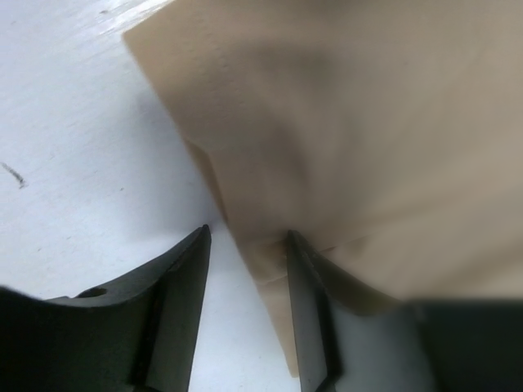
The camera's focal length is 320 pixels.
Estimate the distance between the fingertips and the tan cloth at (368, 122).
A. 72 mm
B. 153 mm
A
